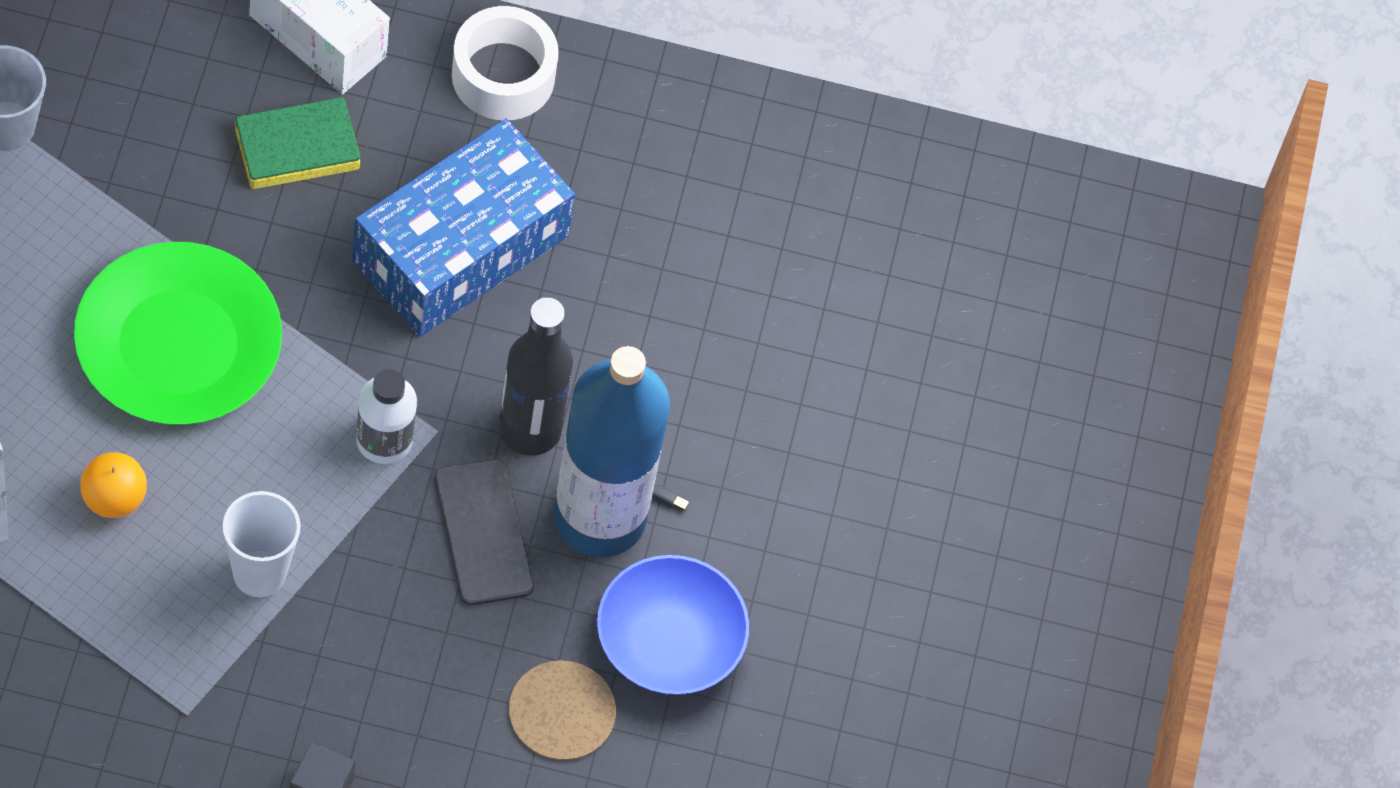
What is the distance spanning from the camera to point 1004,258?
15.525 ft

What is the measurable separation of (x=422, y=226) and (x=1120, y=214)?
0.700 metres

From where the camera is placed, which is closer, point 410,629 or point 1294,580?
point 410,629

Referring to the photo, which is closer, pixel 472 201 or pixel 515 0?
pixel 472 201

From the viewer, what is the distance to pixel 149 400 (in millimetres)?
4554

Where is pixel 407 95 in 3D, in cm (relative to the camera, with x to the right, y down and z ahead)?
(-28.7, -29.2, 475.0)

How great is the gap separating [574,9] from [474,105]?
2.630ft

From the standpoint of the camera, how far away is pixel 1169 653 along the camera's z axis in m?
4.553

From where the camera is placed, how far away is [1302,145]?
459.8cm

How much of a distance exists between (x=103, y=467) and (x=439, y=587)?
33.0cm

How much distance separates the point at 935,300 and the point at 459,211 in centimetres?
47.5

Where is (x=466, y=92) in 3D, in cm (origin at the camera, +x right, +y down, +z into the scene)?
(-22.8, -29.4, 473.1)

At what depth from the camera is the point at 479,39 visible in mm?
4764

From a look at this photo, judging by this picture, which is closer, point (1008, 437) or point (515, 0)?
point (1008, 437)

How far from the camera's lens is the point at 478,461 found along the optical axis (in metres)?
4.567

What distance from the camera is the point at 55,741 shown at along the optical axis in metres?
4.402

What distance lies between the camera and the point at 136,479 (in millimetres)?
4473
